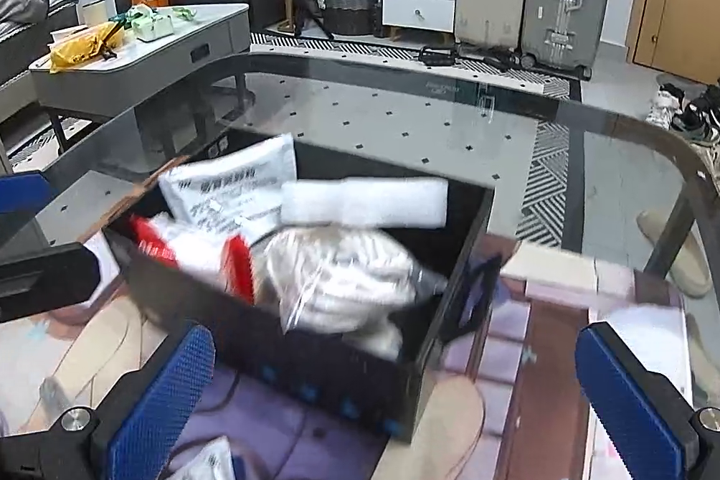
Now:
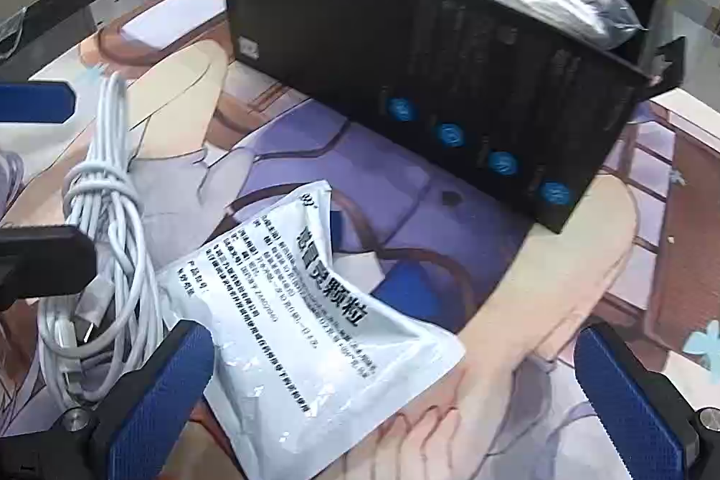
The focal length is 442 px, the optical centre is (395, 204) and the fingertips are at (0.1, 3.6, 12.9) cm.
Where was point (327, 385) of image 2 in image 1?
out of view
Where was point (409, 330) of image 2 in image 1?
out of view
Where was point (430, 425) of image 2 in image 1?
out of view
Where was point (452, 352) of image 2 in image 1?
out of view
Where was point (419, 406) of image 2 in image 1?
out of view
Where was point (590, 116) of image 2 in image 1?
[388, 391]
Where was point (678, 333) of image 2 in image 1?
out of view
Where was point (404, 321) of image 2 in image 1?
out of view
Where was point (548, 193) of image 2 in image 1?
[388, 425]
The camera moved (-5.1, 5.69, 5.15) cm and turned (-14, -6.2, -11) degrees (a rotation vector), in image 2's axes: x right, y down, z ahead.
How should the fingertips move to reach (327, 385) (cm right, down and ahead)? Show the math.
Match in image 1: out of view, so can't triangulate
Depth by eye ≈ 11.2 cm
Right of the camera ≈ -1.9 cm
Down from the camera ≈ 4.9 cm
From the fingertips = (right, down, depth) − fingertips = (-1.9, 4.9, 11.2) − (0.1, 3.6, 12.9) = (-2.0, 1.3, -1.7) cm
Would closing now pinch that exact spot? yes
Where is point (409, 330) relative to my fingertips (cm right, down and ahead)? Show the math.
Match in image 1: out of view, so can't triangulate
Depth by eye ≈ 11.5 cm
Right of the camera = (x − centre x) × depth / focal length = (409 − 395) × 11.5 / 442 = 0.4 cm
Down from the camera = (y − centre y) × depth / focal length = (330 − 204) × 11.5 / 442 = 3.3 cm
From the fingertips = (right, down, depth) − fingertips = (0.4, 3.3, 11.5) − (0.1, 3.6, 12.9) = (0.3, -0.3, -1.4) cm
Would closing now pinch that exact spot? yes
